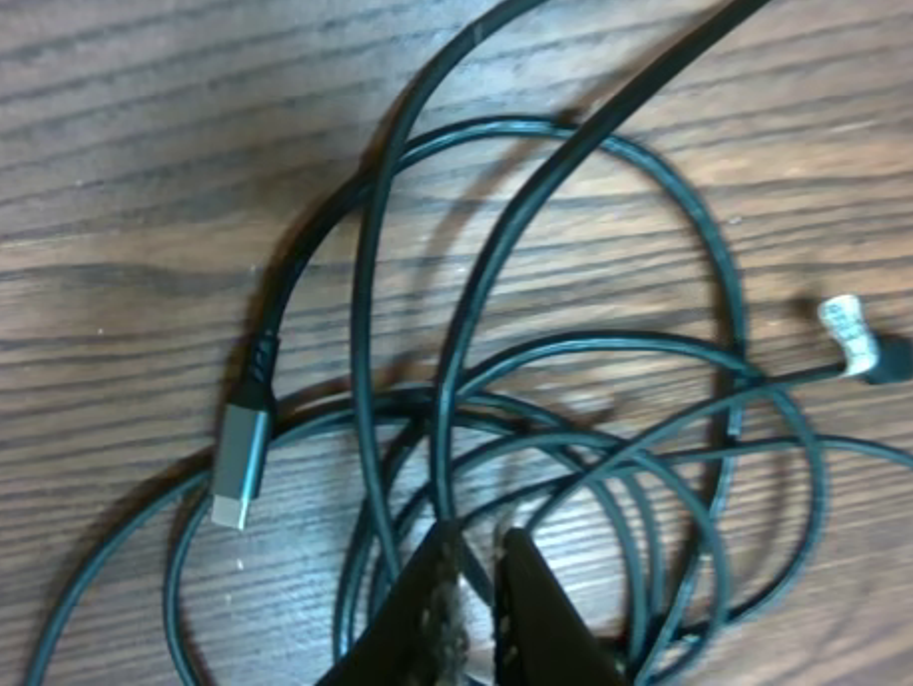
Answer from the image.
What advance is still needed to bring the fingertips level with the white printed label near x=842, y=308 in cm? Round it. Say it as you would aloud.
seven centimetres
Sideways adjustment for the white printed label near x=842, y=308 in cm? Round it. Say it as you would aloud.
right: nine centimetres
